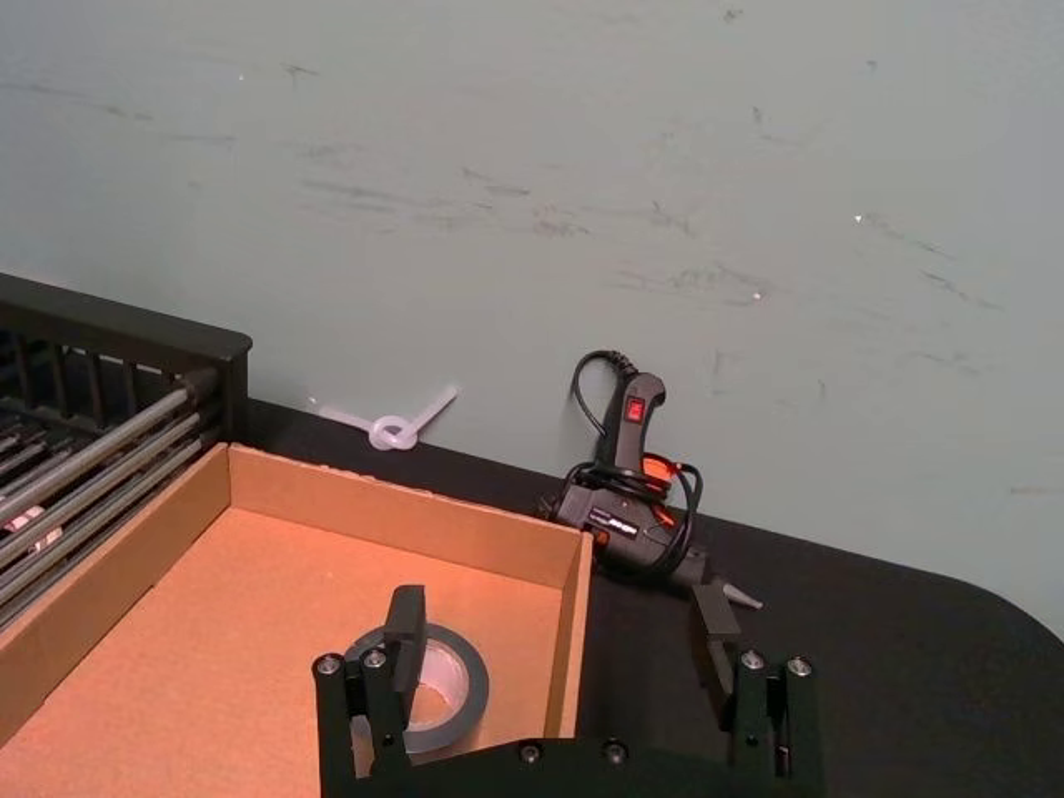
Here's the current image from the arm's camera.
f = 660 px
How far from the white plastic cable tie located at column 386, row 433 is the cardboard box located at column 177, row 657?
190 millimeters
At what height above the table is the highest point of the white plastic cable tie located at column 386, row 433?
41 millimeters
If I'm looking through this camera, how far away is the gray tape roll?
276 millimeters
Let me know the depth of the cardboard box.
270 millimeters
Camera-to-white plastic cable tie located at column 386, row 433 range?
431 millimeters
